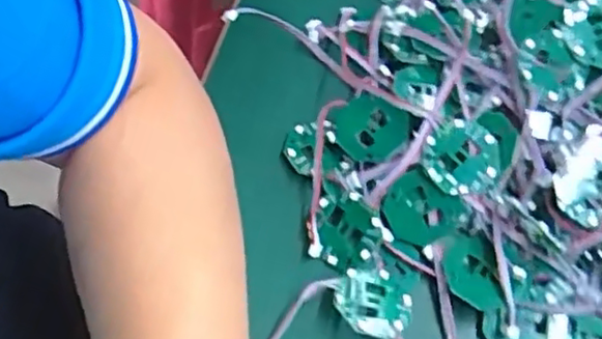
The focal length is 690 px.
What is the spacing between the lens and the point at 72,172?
0.901ft

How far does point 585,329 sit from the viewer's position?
319 mm

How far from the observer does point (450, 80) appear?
1.126 feet

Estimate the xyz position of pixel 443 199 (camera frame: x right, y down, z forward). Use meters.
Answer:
(0.067, 0.014, 0.329)

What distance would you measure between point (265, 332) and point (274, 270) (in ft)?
0.096

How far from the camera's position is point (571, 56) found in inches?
13.37

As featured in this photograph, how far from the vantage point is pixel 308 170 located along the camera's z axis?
1.113ft

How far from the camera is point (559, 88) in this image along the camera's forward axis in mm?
337

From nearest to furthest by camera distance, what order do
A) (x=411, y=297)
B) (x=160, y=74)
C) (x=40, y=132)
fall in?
1. (x=40, y=132)
2. (x=160, y=74)
3. (x=411, y=297)

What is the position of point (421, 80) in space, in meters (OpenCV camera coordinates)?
(0.062, -0.046, 0.357)

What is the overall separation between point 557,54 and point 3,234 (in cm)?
33.0

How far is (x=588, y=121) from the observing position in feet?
1.099

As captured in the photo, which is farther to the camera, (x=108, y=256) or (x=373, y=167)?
(x=373, y=167)

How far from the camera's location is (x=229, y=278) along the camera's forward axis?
0.923ft

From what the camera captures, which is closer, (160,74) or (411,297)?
(160,74)

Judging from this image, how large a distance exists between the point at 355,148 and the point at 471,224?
65 millimetres

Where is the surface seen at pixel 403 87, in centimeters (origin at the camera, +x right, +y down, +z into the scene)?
(5.3, -4.2, 35.8)

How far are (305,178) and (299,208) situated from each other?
1.5cm

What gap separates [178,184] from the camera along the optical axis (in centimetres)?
28.3

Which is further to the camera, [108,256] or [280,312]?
[280,312]

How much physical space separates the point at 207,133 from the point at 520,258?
0.504 feet

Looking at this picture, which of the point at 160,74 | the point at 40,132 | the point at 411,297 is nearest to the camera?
the point at 40,132

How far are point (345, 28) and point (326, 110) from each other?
0.161 ft
